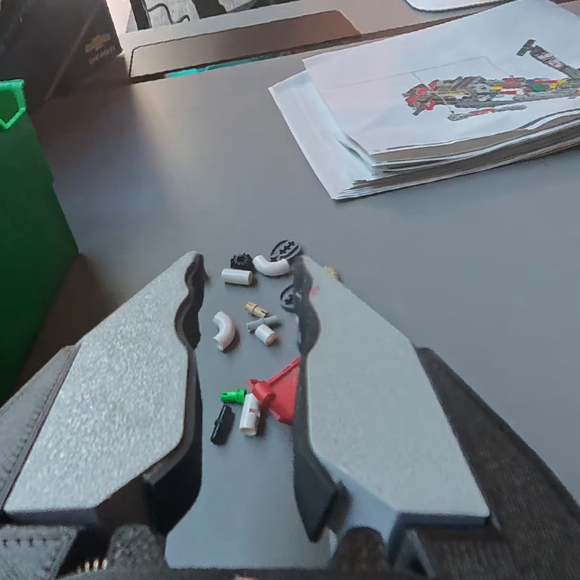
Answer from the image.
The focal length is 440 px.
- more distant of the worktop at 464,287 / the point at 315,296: The worktop at 464,287.
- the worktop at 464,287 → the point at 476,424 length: 16.8 cm.
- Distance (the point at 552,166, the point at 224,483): 28.0 cm.
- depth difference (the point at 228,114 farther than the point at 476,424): 31.1 cm.
